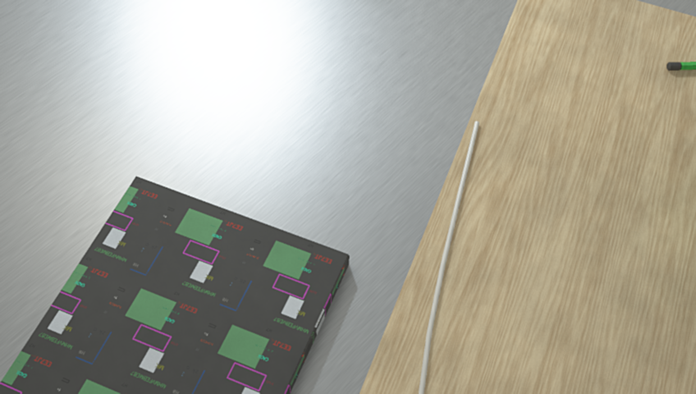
Point (478,160) vs point (183,382): is the first one farther from the camera? Answer yes or no.
Yes
How far does the camera sit from point (130,268)? I need it in metres. Tell me briefly.
About 0.539 m from the camera.
What depth does the camera see point (277,259) at? I need it in metres. Tell me briefly.
Looks like 0.544 m.
How far is point (288,278) to point (277,259)? I need it in metres. Tell me briefly.
Roughly 0.016 m in a straight line.
